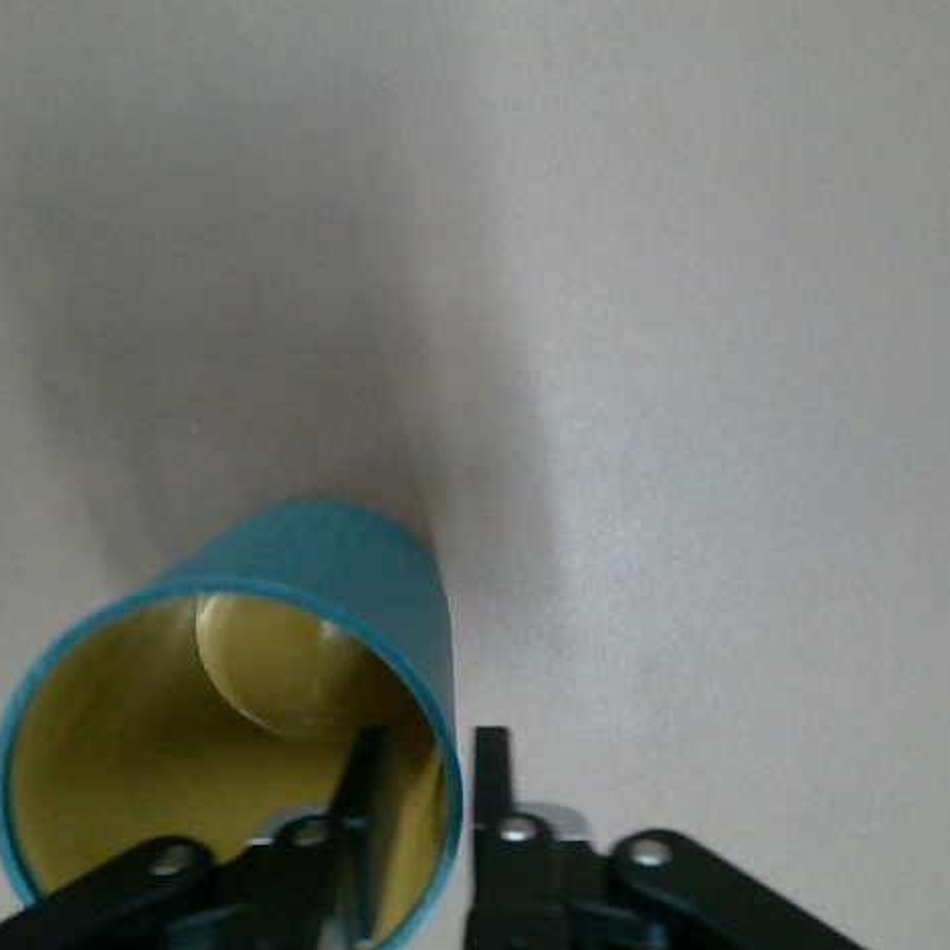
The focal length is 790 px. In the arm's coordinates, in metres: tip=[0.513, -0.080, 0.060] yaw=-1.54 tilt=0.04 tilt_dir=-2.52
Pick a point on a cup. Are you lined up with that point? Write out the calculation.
Cup: at (330, 587)
Where the gripper would land: (432, 771)
Gap right in the image ≈ -0.019 m
Gap up in the image ≈ 0.041 m
Image right, in the arm's axes = (cos(yaw), sin(yaw)) = (cos(-1.54), sin(-1.54)) = (0.031, -1.000)
Image up, in the arm's axes = (-sin(yaw), cos(yaw)) = (1.000, 0.031)
Move = gap right * image right + gap up * image up = -0.019 * (0.031, -1.000) + 0.041 * (1.000, 0.031) = (0.040, 0.020) m
Goal = tip + move = (0.513, -0.080) + (0.040, 0.020) = (0.553, -0.060) m
Distance to move = sqrt(0.040^2 + 0.020^2) = 0.045 m
Lined up (within 0.02 m)? 0.045 >= 0.02, so no
